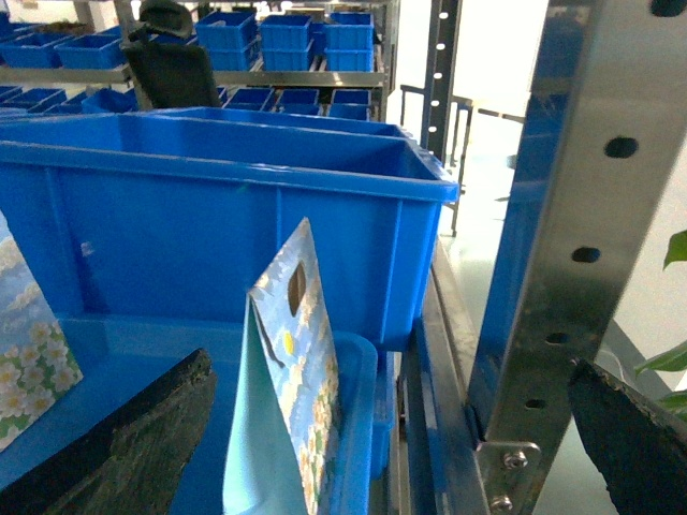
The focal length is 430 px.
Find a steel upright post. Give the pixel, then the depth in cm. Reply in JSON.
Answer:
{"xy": [569, 247], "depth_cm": 19.3}

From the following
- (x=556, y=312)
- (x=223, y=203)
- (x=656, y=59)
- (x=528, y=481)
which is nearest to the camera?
(x=656, y=59)

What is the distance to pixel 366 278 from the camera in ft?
1.230

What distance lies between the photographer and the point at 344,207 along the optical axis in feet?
1.143

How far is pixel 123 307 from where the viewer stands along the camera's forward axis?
39.9 centimetres

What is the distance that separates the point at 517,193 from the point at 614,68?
0.071 metres

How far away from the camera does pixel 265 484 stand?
21.4 centimetres

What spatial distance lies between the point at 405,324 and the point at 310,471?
203 mm

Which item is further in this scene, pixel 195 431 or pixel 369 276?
pixel 369 276

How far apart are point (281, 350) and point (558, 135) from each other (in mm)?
145

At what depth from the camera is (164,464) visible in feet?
0.257

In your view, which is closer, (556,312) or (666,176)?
(666,176)

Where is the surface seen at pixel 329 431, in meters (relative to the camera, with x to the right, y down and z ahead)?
(-0.016, 0.107, 0.279)

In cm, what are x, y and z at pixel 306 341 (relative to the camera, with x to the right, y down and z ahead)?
(-2.5, 4.0, 23.1)

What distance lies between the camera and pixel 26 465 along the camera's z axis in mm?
274

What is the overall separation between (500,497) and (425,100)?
27.88 inches

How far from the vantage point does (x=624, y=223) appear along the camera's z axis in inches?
7.28

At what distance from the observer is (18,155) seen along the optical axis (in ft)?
1.098
